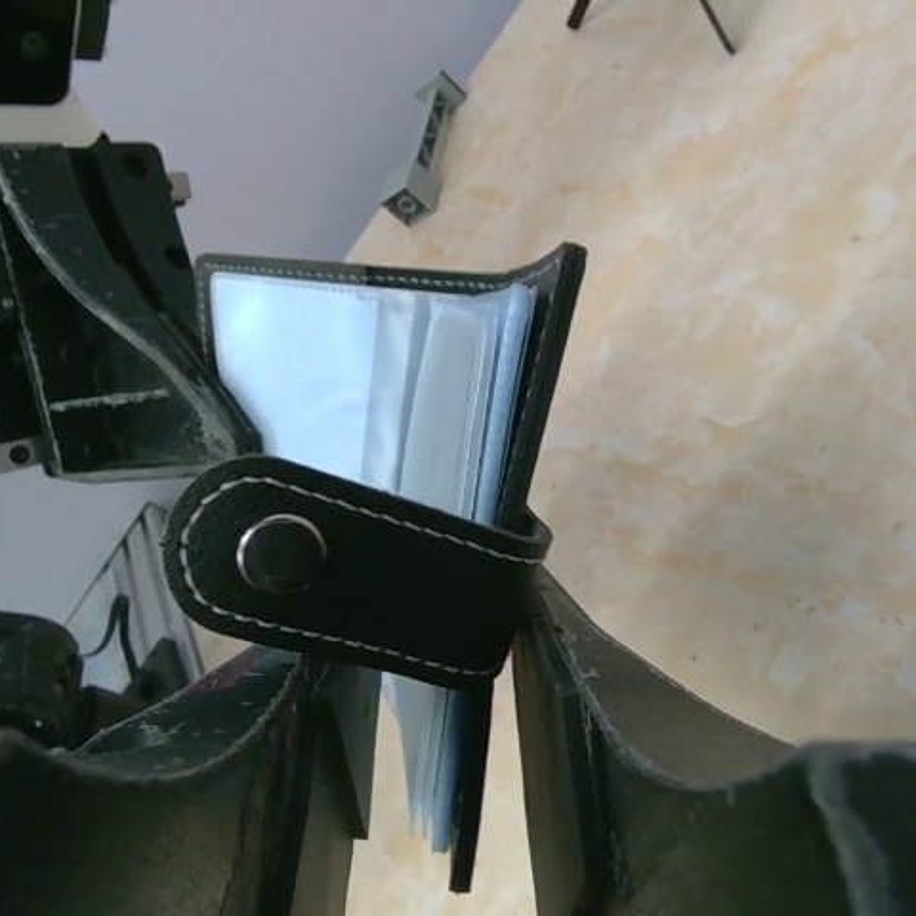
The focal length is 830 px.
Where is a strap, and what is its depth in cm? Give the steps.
Position in the image: (319, 567)
Endpoints: (167, 529), (528, 609)
Apparent size = sqrt((528 - 167)^2 + (609 - 529)^2) = 370 px
Real size ≈ 4.6 cm
Depth = focal length * real size / apparent size = 830 * 4.6 / 370 = 10.3 cm
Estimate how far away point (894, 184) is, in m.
0.328
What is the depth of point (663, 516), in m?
0.338
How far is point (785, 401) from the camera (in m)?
0.319
